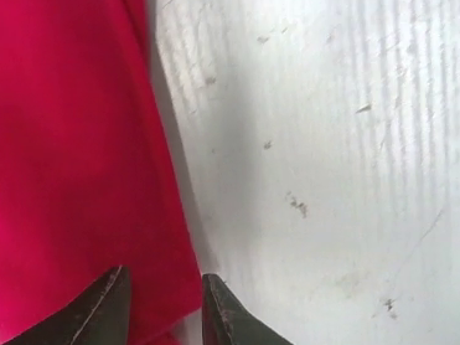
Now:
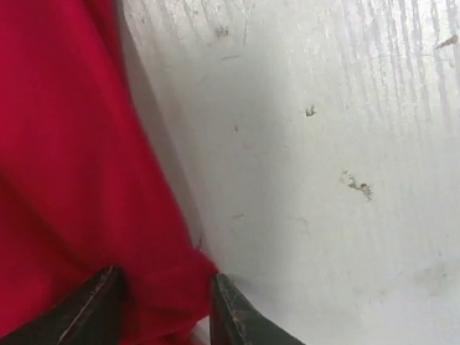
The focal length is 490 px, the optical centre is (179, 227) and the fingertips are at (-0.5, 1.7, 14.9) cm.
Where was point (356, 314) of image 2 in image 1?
[290, 308]
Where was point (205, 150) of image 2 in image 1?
[189, 165]
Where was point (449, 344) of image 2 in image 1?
[358, 339]
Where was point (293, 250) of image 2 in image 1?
[247, 250]
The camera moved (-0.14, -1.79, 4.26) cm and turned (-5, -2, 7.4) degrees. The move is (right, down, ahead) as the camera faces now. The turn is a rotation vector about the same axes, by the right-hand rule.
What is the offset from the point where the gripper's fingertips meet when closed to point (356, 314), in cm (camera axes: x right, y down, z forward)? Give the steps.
Same point in image 1: (290, 308)
Lens distortion: small
Without the rotation = (290, 308) rotated by (5, 2, -7.4) degrees = (314, 249)
Shift in y = 249 − 314 = -65 px
Pixels from centre = 249 − 227 = 22 px
Depth = (focal length × move down − pixels from centre × move ahead) / shift = (490 × (-1.79) − 22 × 4.26) / (-65) = (-877.1 − 93.72) / (-65) = -970.82 / (-65) = 14.9 cm
Right of the camera = (x − centre x) × depth / focal length = (356 − 179) × 14.9 / 490 = 5.4 cm
Down from the camera = (y − centre y) × depth / focal length = (314 − 227) × 14.9 / 490 = 2.6 cm
From the fingertips = (right, down, depth) − fingertips = (5.4, 2.6, 14.9) − (-0.5, 1.7, 14.9) = (5.9, 0.9, 0.0) cm
Between the fingers? no
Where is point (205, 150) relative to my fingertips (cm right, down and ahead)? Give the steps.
Same point in image 1: (189, 165)
Lens distortion: small
Without the rotation = (189, 165) rotated by (5, 2, -7.4) degrees = (195, 119)
Shift in y = 119 − 150 = -31 px
Pixels from centre = 119 − 227 = -108 px
Depth = (focal length × move down − pixels from centre × move ahead) / shift = (490 × (-1.79) − (-108) × 4.26) / (-31) = (-877.1 − (-460.08)) / (-31) = -417.02 / (-31) = 13.5 cm
Right of the camera = (x − centre x) × depth / focal length = (205 − 179) × 13.5 / 490 = 0.7 cm
Down from the camera = (y − centre y) × depth / focal length = (150 − 227) × 13.5 / 490 = -2.1 cm
From the fingertips = (right, down, depth) − fingertips = (0.7, -2.1, 13.5) − (-0.5, 1.7, 14.9) = (1.2, -3.8, -1.4) cm
Between the fingers? no
